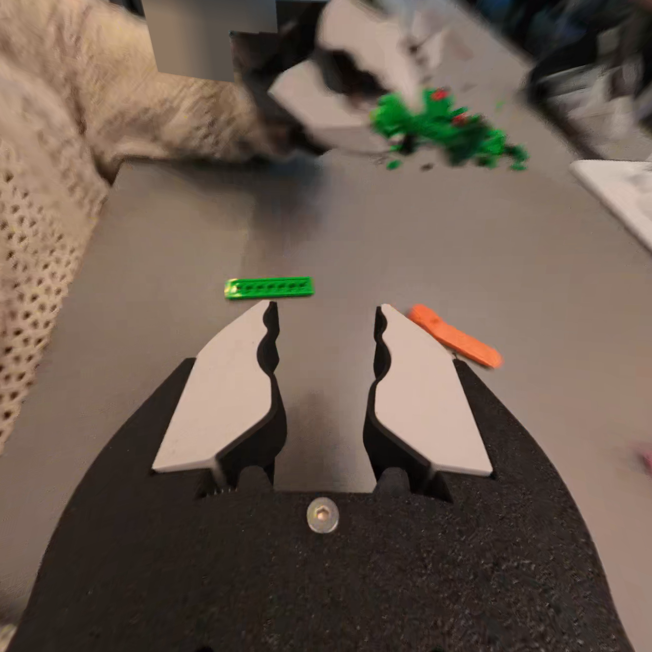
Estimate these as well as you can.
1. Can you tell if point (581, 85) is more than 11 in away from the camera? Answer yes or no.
Yes
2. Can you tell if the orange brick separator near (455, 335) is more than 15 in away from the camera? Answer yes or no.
No
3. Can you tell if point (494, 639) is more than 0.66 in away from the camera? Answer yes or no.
Yes
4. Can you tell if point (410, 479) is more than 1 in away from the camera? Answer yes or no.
Yes
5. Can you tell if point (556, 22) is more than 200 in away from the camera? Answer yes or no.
No
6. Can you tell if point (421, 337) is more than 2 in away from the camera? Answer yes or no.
Yes
